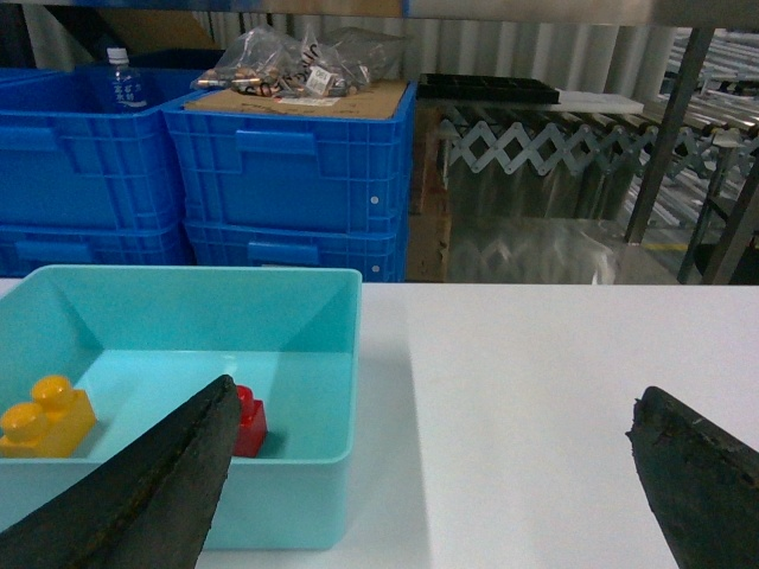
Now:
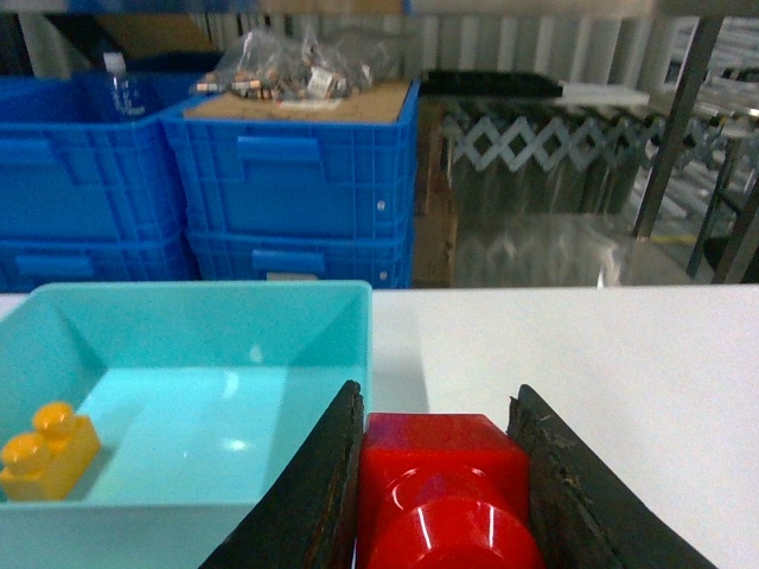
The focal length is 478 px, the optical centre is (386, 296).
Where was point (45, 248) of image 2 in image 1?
[45, 234]
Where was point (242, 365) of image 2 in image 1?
[234, 349]
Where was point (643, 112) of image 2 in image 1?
[637, 120]
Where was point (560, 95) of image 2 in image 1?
[556, 102]
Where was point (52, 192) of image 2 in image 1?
[54, 179]
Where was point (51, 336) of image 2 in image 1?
[50, 315]
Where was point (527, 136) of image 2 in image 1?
[522, 141]
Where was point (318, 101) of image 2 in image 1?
[316, 99]
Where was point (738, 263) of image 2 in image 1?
[724, 267]
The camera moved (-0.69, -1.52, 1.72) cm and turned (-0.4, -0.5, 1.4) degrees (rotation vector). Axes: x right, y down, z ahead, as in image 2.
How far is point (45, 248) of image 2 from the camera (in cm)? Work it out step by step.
Same point in image 1: (45, 234)
Lens distortion: small
Without the rotation = (45, 234) rotated by (0.4, 0.5, -1.4) degrees = (50, 239)
Shift in y = 239 - 248 = -9 px, too small to triangulate
Depth by eye: about 65.5 cm
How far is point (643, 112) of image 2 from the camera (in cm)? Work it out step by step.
Same point in image 1: (637, 120)
Lens distortion: small
Without the rotation = (637, 120) rotated by (0.4, 0.5, -1.4) degrees = (639, 109)
Shift in x = 639 - 643 = -4 px, too small to triangulate
Depth by eye: about 156.3 cm
